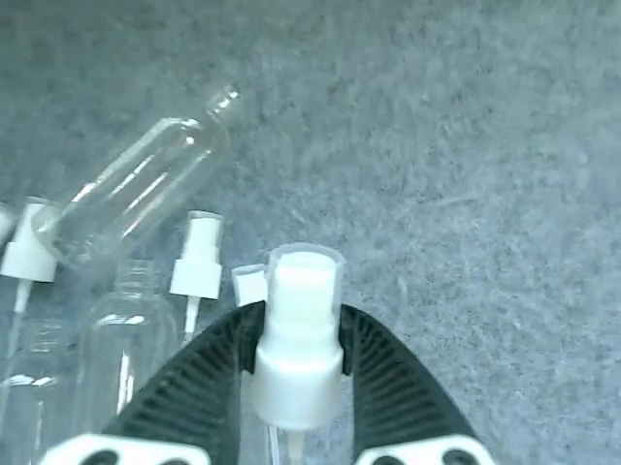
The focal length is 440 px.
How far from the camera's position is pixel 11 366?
0.747ft

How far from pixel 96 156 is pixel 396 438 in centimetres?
21.9

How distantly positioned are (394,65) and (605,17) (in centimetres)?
10.6

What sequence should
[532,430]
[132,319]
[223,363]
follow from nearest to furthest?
1. [223,363]
2. [532,430]
3. [132,319]

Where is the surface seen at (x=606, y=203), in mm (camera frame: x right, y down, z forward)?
(134, -14, 207)

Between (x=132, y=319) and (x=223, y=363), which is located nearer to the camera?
(x=223, y=363)

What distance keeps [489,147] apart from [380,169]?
53 millimetres

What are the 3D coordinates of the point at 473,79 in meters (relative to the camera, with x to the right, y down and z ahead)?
(0.075, -0.076, 0.218)

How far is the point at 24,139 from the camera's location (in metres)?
0.24

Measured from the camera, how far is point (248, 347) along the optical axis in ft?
0.36

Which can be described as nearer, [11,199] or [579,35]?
[579,35]

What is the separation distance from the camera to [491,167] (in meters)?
0.21

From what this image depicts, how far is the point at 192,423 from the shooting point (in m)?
0.08

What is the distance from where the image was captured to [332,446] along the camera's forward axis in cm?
20.7

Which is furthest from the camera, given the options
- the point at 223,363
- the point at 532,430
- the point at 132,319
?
the point at 132,319

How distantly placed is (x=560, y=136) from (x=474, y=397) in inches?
5.16

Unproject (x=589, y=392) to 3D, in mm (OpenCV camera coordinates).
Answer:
(122, 73, 200)

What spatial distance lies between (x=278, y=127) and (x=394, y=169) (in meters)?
0.06

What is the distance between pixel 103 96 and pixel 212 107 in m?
0.06

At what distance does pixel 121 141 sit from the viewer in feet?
0.77

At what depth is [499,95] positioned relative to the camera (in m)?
0.22

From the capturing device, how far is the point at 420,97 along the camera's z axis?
0.22m
